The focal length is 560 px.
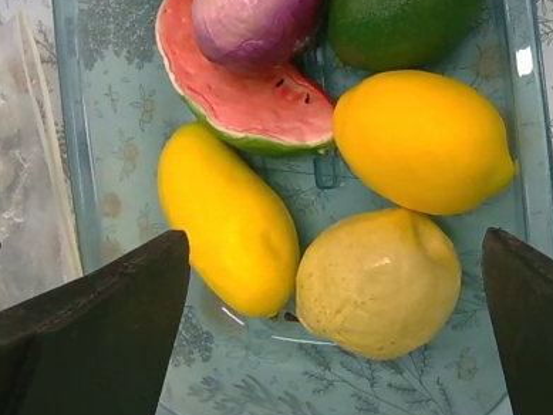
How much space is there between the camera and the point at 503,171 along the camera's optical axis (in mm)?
238

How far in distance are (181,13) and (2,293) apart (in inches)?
11.93

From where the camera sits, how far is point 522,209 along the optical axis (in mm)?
213

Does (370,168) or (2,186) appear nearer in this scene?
(370,168)

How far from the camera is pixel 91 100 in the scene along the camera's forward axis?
424 millimetres

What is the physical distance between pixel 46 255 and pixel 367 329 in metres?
0.309

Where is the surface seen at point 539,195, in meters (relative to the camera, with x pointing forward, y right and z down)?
(0.203, 0.100, -0.004)

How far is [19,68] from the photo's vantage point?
0.458m

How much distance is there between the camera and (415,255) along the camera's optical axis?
24.6cm

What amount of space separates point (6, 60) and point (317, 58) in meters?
0.283

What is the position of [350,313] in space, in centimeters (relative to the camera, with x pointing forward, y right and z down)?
(25.1, 3.3, 4.7)

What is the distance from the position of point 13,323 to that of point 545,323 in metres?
0.090

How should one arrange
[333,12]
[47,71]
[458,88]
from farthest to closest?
1. [47,71]
2. [333,12]
3. [458,88]

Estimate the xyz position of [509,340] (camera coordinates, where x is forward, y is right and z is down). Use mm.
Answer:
(121, 52, 30)

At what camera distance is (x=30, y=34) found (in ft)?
1.470

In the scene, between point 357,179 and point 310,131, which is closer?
point 310,131

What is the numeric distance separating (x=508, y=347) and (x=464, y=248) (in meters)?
0.181

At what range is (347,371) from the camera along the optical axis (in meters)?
0.342

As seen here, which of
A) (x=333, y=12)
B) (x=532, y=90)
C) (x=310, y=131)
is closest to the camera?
(x=532, y=90)

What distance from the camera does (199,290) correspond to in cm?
39.2

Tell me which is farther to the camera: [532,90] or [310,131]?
[310,131]

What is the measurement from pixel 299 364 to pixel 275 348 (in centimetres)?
1.9

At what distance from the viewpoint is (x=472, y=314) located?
29.9 centimetres
